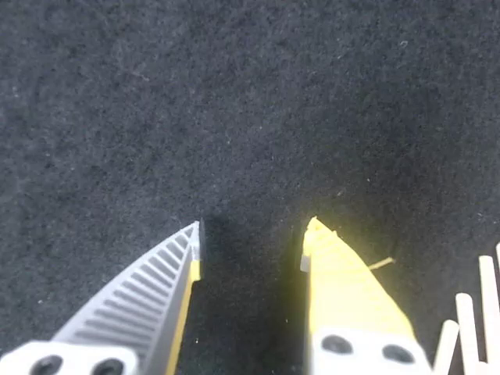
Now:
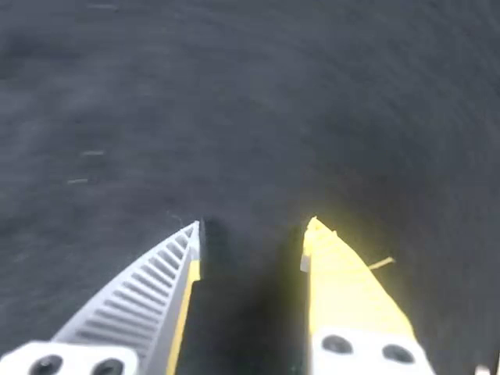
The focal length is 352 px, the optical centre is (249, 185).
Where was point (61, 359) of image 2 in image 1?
on the gripper
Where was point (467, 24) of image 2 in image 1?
out of view
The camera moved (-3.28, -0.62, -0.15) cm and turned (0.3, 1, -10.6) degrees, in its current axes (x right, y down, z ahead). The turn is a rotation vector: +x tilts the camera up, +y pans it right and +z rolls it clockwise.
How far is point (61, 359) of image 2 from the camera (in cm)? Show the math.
Match in image 1: it moves with the camera, so can't triangulate
Depth by eye ~ 6.9 cm
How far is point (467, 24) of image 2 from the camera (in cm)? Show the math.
Match in image 1: out of view, so can't triangulate
Depth by eye ~ 14.7 cm
